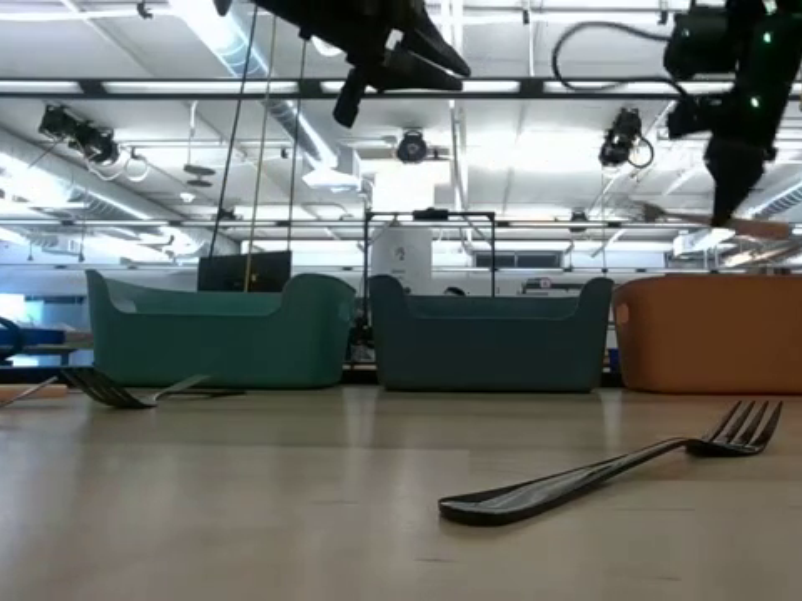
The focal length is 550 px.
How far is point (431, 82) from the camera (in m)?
0.498
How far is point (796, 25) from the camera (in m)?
0.514
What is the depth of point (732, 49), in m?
0.563
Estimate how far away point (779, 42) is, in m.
0.521
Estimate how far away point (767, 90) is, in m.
0.537
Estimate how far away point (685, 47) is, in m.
0.582
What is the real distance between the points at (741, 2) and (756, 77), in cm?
7.9
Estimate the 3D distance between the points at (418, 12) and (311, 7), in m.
0.086
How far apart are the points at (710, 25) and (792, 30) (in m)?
0.079
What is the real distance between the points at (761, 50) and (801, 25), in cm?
3.7
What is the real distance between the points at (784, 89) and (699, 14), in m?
0.124
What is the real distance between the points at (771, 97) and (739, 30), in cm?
8.1
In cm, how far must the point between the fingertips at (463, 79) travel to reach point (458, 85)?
0.8
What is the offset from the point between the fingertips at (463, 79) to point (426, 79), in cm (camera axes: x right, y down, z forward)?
-3.3, 0.6, -1.4
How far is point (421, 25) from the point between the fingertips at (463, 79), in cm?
5.9
